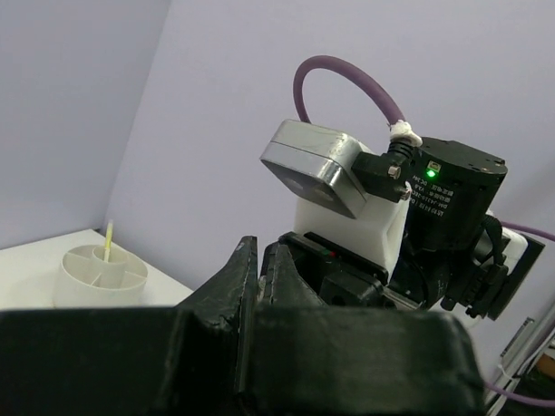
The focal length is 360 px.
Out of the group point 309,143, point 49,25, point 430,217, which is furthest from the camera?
point 49,25

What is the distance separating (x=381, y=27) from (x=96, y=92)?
1.965 feet

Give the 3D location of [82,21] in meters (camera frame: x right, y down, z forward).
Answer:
(-0.355, -0.339, 0.647)

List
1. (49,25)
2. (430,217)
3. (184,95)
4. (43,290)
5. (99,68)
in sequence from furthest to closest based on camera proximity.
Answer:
(184,95) > (99,68) > (43,290) > (49,25) > (430,217)

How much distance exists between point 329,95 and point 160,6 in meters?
0.433

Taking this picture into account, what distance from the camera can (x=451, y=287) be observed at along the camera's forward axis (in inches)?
10.19

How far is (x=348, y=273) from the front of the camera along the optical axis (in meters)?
0.157

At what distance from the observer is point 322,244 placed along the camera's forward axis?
0.178 m

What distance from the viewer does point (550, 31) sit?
60.8 centimetres

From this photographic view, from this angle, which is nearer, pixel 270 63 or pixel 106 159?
pixel 270 63

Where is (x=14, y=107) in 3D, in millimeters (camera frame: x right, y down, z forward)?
(-454, -173, 613)

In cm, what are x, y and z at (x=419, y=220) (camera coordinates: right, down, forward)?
(8.3, 0.7, 20.6)

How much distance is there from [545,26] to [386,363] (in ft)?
2.642

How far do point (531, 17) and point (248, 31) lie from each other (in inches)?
21.04

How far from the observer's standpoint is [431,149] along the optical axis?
197mm

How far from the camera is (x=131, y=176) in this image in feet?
3.034

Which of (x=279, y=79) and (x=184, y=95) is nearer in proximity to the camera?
(x=279, y=79)

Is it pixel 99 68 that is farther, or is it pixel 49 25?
pixel 99 68

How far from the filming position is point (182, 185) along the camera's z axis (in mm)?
882

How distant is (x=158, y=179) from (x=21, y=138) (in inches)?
12.09

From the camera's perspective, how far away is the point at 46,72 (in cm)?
63.4

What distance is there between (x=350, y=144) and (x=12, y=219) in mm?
807

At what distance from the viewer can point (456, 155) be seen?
0.195 meters
